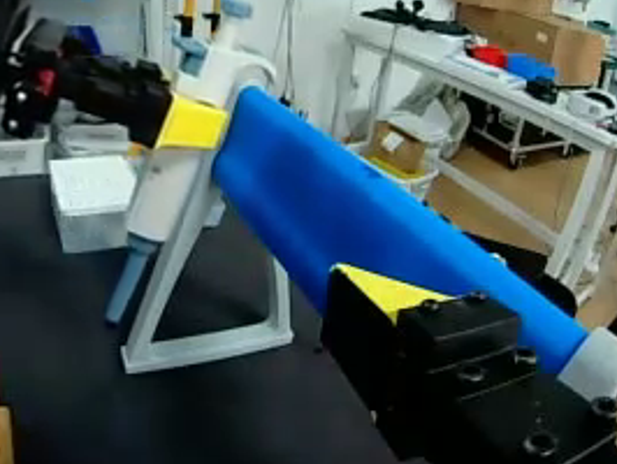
**In three-dimensional space, how far apart are pixel (89, 314) and pixel (492, 77)? Reply in plain English.**
I get 174.3 cm.

**Pixel (47, 140) and pixel (532, 309): distance? Reply in plain English.**
192.6 cm or so.

**Distance of pixel (89, 314) from the lens? Reply in plain English.**
The camera is 46.2 cm from pixel (89, 314).

**How far does pixel (230, 425) sit from pixel (499, 279)? Reply in plain English.**
Roughly 29.8 cm.

**Tell me the distance from the viewpoint to pixel (230, 425). Reply in plain English.**
Roughly 39.6 cm.

